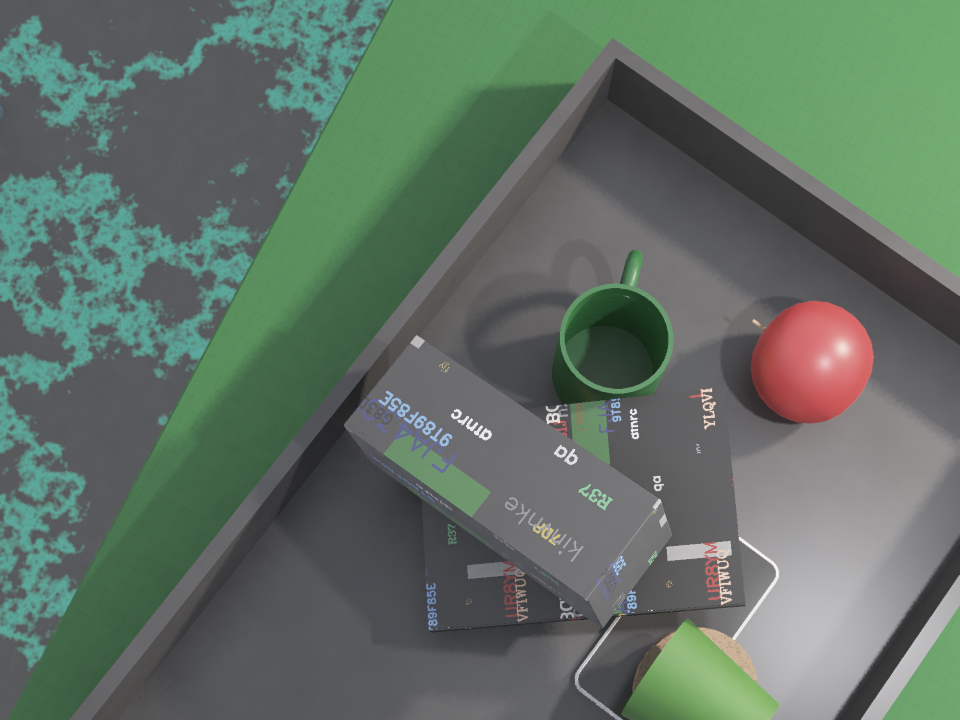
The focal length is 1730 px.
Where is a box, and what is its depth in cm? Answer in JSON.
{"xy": [511, 480], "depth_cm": 103.2}
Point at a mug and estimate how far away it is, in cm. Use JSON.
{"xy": [612, 342], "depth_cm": 119.8}
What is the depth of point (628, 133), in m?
1.240
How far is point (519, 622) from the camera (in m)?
1.090
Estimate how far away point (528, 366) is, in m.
1.197
